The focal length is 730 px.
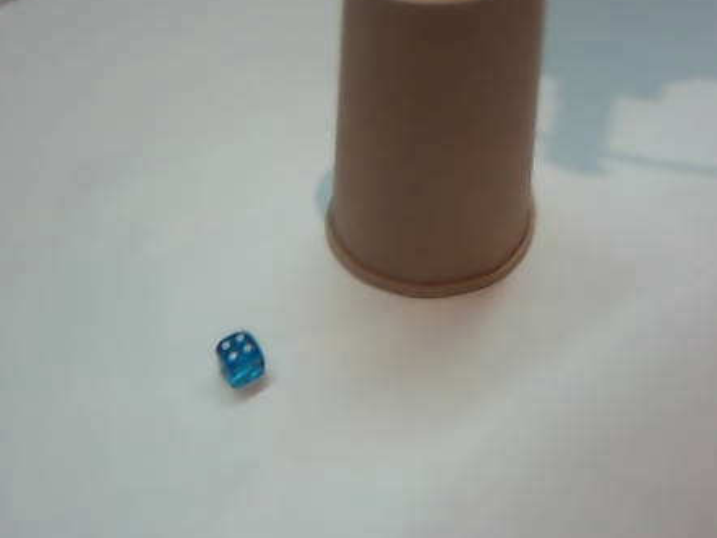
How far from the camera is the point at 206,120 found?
31.5 centimetres

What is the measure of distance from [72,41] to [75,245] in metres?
0.147

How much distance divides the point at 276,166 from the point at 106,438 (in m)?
0.129

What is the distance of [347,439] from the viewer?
0.207m

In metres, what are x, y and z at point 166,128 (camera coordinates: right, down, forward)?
(-0.082, -0.060, 0.313)

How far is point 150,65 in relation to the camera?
0.346 metres

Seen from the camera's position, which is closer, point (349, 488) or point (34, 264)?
point (349, 488)

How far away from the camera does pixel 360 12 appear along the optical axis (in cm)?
19.2

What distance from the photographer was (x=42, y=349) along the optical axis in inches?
9.18

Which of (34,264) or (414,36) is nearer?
(414,36)

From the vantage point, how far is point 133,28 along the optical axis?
36.9 cm

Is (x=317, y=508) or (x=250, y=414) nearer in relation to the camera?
(x=317, y=508)

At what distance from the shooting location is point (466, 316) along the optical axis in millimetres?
237

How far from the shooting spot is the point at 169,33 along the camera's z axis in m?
0.365

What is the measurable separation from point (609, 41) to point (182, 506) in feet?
0.890

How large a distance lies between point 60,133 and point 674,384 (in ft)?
0.837

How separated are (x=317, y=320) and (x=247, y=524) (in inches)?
2.82

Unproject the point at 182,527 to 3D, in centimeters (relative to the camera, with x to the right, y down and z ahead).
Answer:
(-4.7, 6.9, 19.0)

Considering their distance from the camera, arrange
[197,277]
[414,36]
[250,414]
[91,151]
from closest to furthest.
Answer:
1. [414,36]
2. [250,414]
3. [197,277]
4. [91,151]

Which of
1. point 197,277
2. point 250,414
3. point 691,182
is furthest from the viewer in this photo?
point 691,182

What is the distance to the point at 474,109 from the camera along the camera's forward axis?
7.87 inches

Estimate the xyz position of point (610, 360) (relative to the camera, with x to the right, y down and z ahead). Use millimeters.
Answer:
(75, 27, 223)
